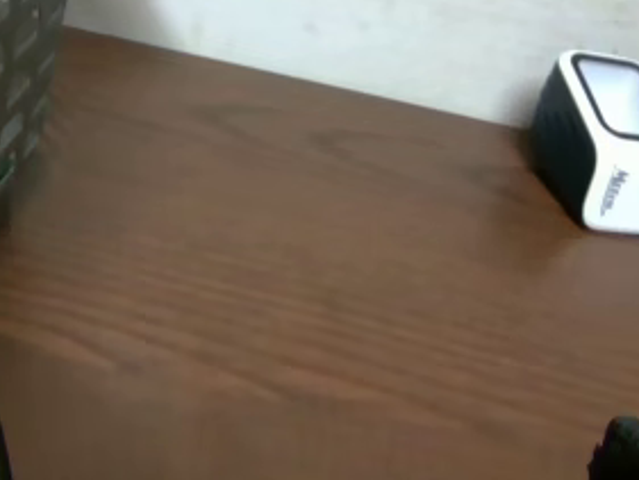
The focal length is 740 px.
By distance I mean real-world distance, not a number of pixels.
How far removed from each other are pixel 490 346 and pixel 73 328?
0.208 m

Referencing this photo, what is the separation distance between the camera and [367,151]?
1.741ft

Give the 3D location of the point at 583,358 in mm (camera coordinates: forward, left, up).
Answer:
(401, -140, -62)

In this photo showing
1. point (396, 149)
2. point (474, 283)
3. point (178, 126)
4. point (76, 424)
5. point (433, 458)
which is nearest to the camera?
point (76, 424)

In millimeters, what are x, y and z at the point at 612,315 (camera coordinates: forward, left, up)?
(441, -171, -43)

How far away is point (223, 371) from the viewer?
1.085ft

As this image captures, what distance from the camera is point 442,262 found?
17.37 inches

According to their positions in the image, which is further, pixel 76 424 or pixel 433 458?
pixel 433 458

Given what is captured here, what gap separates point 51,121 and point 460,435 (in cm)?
31.0

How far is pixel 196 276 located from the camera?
0.377m

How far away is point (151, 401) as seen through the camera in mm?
308

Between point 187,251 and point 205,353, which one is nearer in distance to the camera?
point 205,353

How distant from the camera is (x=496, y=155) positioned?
574 mm

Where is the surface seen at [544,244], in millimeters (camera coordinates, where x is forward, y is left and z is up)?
(484, -145, -2)

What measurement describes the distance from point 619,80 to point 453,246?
0.193 meters

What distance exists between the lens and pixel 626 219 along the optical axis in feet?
1.664

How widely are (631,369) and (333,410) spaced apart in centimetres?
17.6

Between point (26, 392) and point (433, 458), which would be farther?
point (433, 458)

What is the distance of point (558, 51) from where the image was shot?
1.923ft

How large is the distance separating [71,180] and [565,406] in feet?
0.950

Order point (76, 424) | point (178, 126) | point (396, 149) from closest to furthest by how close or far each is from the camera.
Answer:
point (76, 424) → point (178, 126) → point (396, 149)

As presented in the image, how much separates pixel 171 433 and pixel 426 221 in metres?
0.233

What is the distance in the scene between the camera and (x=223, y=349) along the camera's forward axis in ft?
1.122
